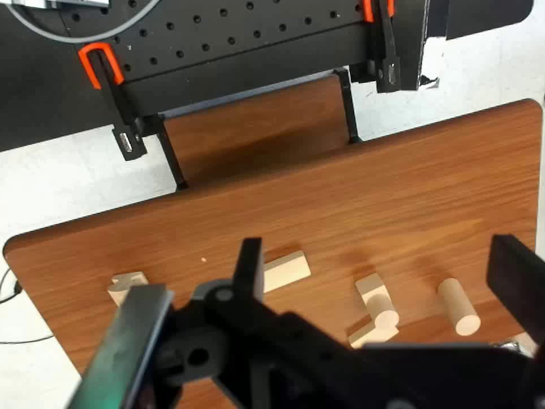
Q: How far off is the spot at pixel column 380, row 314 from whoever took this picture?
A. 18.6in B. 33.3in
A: A. 18.6in
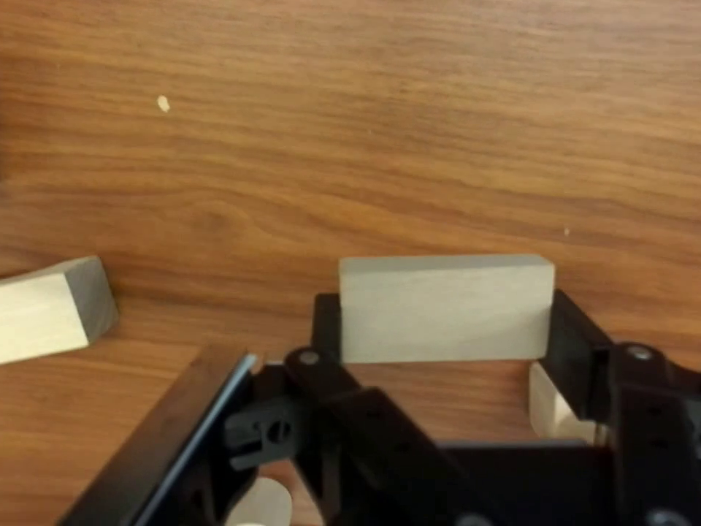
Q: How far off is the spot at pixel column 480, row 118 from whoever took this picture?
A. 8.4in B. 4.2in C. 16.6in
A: A. 8.4in
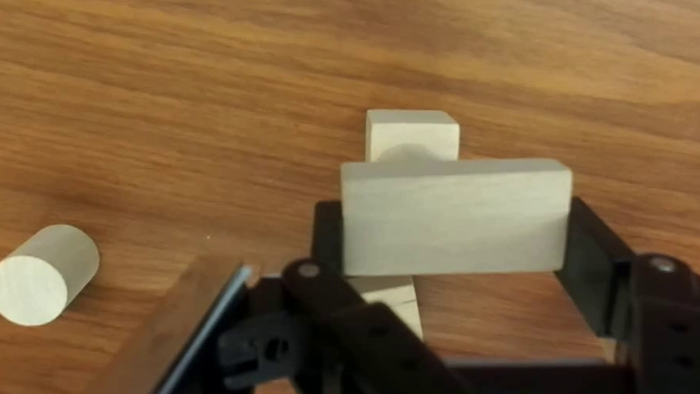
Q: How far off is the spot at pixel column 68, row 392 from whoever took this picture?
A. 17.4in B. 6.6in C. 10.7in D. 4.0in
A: C. 10.7in
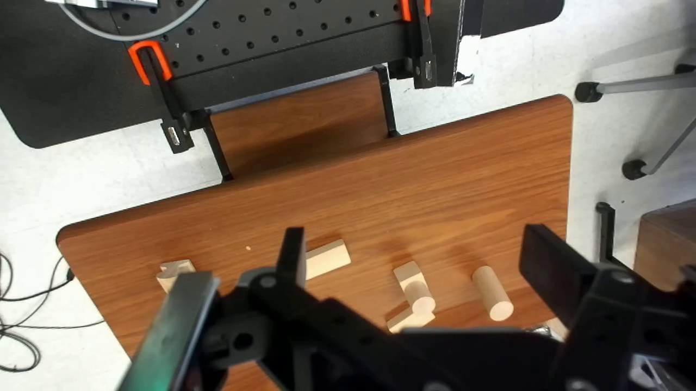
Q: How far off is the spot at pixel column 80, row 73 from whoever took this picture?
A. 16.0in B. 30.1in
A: A. 16.0in
